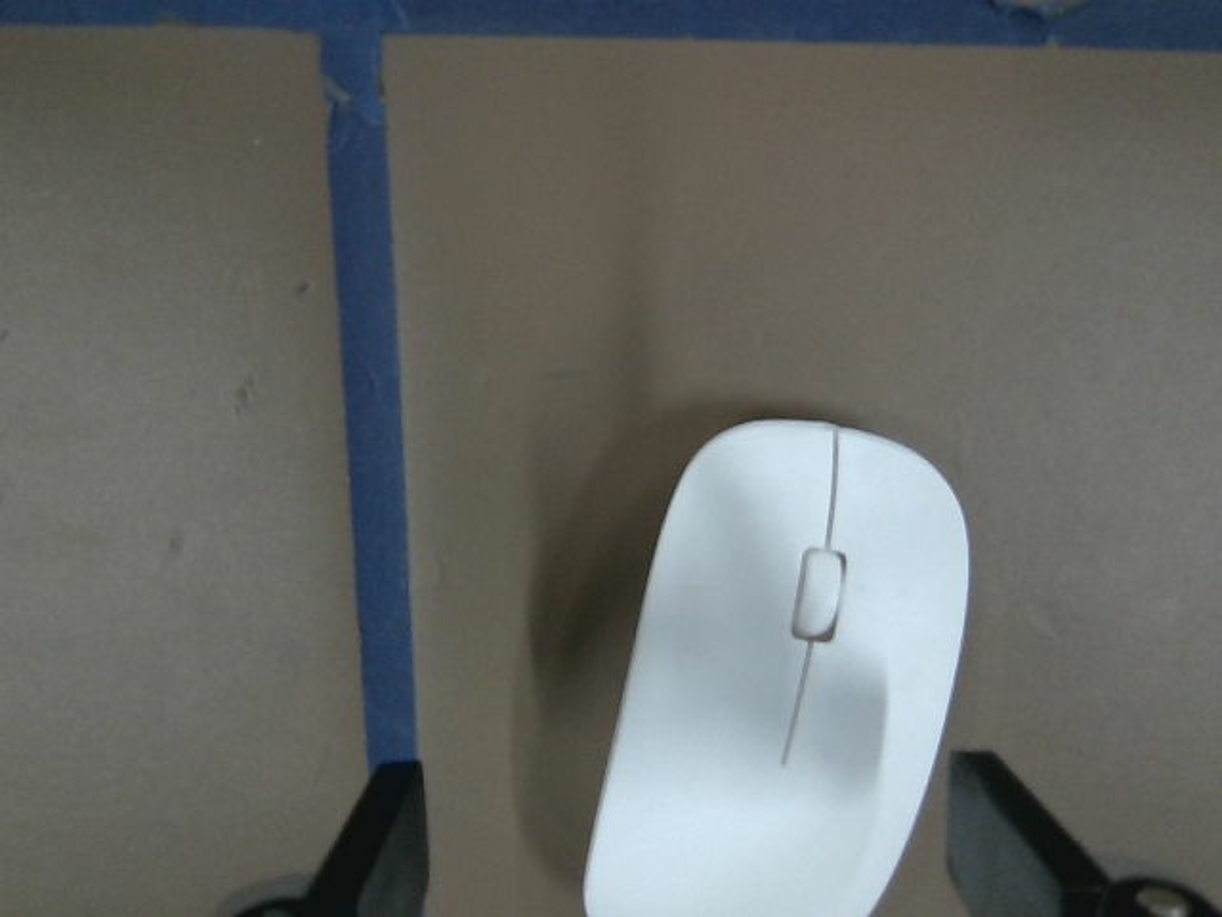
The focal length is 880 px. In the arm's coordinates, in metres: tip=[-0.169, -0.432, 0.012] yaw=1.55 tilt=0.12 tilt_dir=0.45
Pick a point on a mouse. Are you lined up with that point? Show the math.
Mouse: at (791, 686)
Where the gripper would land: (681, 778)
Offset right in the picture: about 0.020 m
Offset up in the picture: about 0.018 m
Picture right, in the arm's axes = (cos(yaw), sin(yaw)) = (cos(1.55), sin(1.55)) = (0.021, 1.000)
Picture up, in the arm's axes = (-sin(yaw), cos(yaw)) = (-1.000, 0.021)
Move = offset right * picture right + offset up * picture up = 0.020 * (0.021, 1.000) + 0.018 * (-1.000, 0.021) = (-0.018, 0.020) m
Goal = tip + move = (-0.169, -0.432) + (-0.018, 0.020) = (-0.187, -0.412) m
Length of the move = sqrt((-0.018)^2 + 0.020^2) = 0.027 m
Lined up (within 0.02 m)? 0.027 >= 0.02, so no
